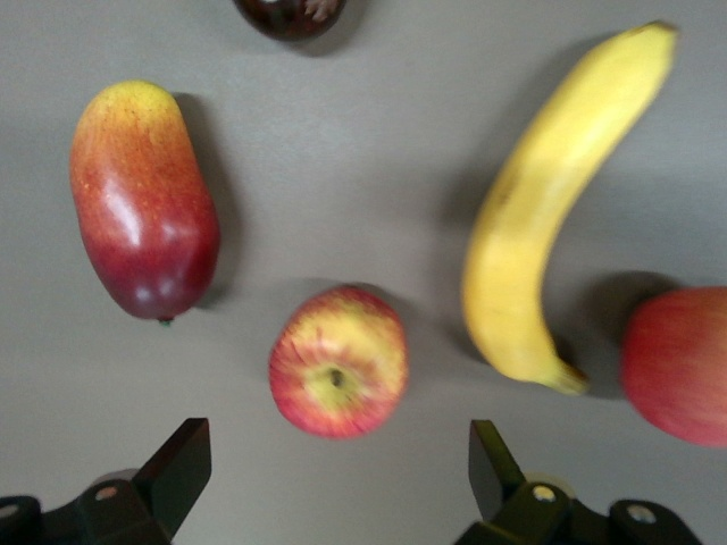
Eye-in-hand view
Input: In a swap of the banana at column 549, row 204 and the apple at column 339, row 362, is the banana at column 549, row 204's trip across the image toward the right or left?
Output: left
Input: A sideways reach starts at the apple at column 339, row 362 and ends at the banana at column 549, row 204. Which image direction is that, right or left?
Output: right
